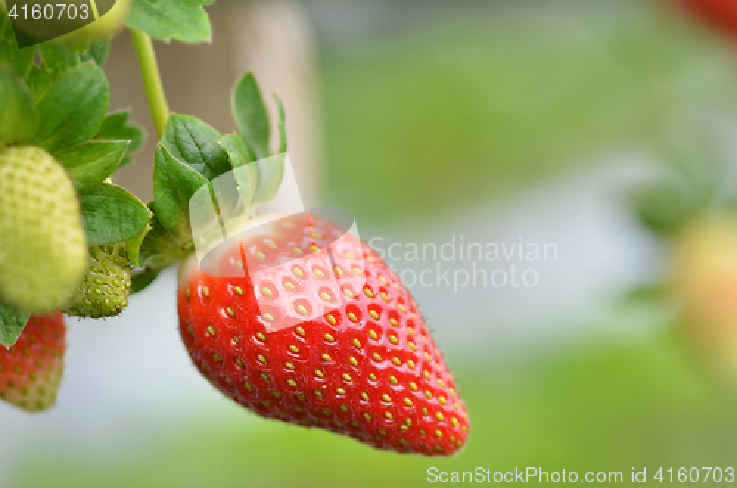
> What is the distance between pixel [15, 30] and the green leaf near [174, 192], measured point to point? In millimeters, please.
From pixel [15, 30] to the green leaf near [174, 192] it is 28 mm.
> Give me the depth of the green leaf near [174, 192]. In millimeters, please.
The green leaf near [174, 192] appears at a camera distance of 125 mm.
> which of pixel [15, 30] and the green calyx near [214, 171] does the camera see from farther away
Of pixel [15, 30] and the green calyx near [214, 171], the one sitting further away is the green calyx near [214, 171].
